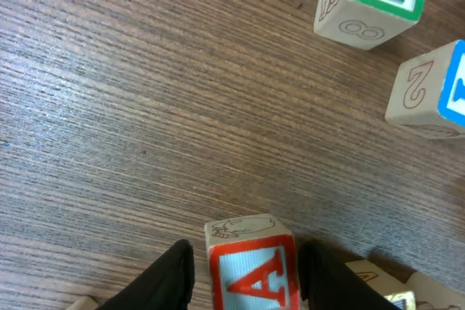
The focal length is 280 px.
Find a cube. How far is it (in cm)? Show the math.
Position in the image: (252, 268)
Edge pixels: (209, 268), (295, 260)
Span in pixels = √((295 - 209)² + (268 - 260)²) = 86 px
Physical span ≈ 2.8 cm
Distance from the camera = focal length · physical span / span in pixels = 280 · 2.8 / 86 = 9.1 cm
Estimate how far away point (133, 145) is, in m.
0.119
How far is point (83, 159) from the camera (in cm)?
11.5
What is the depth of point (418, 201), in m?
0.145
